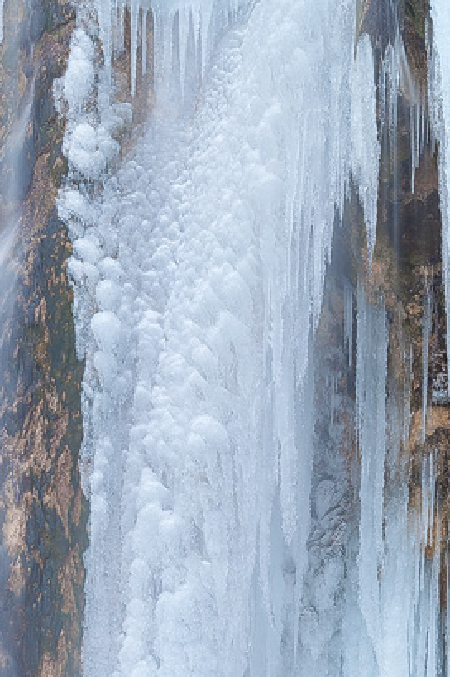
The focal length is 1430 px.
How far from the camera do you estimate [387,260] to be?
9.40 meters

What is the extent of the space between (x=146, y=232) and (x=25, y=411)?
1.43 metres

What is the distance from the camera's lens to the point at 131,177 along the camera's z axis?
9.52 m

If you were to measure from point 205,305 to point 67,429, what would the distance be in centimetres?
119

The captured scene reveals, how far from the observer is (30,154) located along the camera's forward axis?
9.67 meters

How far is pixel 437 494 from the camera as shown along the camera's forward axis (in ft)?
30.9

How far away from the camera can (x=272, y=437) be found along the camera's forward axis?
30.0 ft

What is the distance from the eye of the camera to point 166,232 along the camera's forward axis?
9.43 metres

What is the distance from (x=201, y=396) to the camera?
904 cm

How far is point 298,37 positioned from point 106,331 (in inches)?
88.1

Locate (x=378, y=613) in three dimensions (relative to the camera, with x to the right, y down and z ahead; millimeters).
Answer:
(1017, 1827, 9477)

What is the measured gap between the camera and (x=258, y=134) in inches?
364

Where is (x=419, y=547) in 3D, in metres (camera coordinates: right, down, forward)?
(1.28, 1.38, 9.45)

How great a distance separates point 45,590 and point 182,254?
2343 millimetres

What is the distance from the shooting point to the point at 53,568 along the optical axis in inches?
349

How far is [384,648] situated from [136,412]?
2265 mm

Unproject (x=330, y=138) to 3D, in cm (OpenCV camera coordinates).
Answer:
(65, -125, 899)

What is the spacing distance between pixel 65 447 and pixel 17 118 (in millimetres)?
2471
